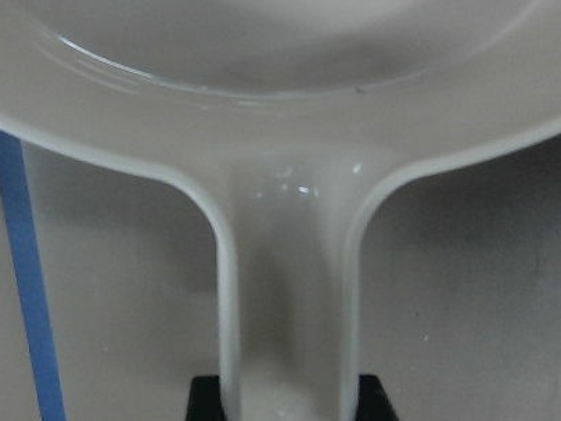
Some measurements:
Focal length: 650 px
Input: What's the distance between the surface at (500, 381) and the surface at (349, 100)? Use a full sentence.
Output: The direct distance between the surface at (500, 381) and the surface at (349, 100) works out to 4.9 in.
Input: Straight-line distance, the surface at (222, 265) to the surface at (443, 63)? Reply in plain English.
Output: Straight-line distance, the surface at (222, 265) to the surface at (443, 63): 3.4 in.
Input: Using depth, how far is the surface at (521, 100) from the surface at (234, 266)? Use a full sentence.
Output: The distance separating the surface at (521, 100) and the surface at (234, 266) is roughly 2.9 in.
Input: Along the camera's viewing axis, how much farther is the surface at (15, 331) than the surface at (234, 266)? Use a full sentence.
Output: The depth offset of the surface at (15, 331) relative to the surface at (234, 266) is 3.2 in.
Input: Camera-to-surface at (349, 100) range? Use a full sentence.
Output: The surface at (349, 100) has a depth from the camera of 7.2 in.
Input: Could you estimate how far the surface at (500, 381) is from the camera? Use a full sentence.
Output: The camera sees the surface at (500, 381) at a depth of 9.3 in.
